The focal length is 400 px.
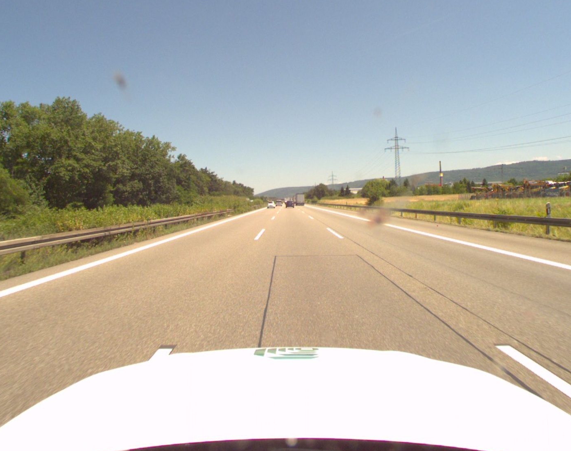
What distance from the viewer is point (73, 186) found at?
58000 mm

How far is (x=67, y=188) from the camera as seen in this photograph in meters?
55.2

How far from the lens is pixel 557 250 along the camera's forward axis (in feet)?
37.0

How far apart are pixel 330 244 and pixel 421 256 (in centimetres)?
369

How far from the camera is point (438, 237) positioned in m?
15.7

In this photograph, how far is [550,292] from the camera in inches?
256

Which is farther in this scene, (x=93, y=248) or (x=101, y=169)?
(x=101, y=169)

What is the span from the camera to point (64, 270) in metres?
9.12

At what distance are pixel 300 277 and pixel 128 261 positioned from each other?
5186 mm

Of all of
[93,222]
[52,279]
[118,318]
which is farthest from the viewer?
[93,222]

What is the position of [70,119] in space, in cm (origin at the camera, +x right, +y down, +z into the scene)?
(-4155, -2015, 7476)

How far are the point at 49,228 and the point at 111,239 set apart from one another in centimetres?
274

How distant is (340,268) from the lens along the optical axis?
351 inches

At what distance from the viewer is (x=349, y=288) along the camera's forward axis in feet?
23.0

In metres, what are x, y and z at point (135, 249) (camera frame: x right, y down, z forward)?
(-4.91, 0.75, 13.00)

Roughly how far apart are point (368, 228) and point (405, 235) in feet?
14.8

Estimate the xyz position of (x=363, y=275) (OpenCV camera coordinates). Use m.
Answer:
(1.53, 0.97, 7.99)

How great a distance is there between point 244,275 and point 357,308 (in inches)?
126

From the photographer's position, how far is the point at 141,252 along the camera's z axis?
12.2 metres

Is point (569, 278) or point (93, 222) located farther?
point (93, 222)

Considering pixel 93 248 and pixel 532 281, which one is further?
pixel 93 248

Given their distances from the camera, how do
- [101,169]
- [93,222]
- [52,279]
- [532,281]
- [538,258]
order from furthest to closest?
[101,169], [93,222], [538,258], [52,279], [532,281]

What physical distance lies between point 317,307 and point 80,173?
58871 millimetres
